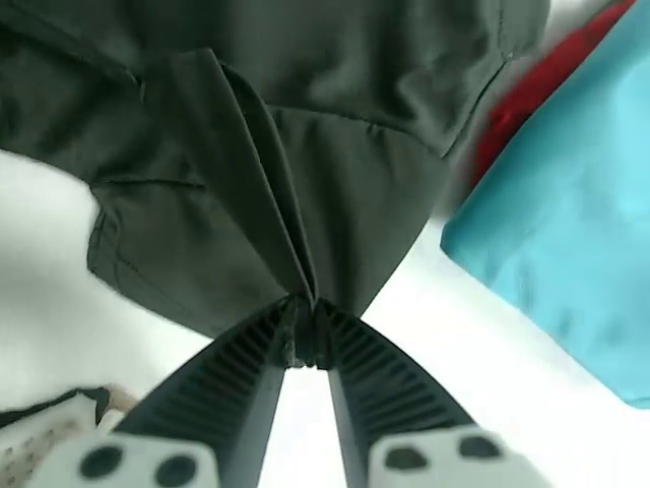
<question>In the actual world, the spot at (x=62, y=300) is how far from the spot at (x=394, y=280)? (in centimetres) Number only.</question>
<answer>16.3</answer>
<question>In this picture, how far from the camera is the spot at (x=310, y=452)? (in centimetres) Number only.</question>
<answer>25.8</answer>
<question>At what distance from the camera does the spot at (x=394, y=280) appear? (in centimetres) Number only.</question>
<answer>24.0</answer>
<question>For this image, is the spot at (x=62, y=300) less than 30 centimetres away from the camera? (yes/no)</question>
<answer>Yes</answer>
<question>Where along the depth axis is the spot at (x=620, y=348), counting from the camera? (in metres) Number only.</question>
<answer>0.219</answer>
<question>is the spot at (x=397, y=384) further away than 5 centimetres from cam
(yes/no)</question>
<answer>Yes</answer>
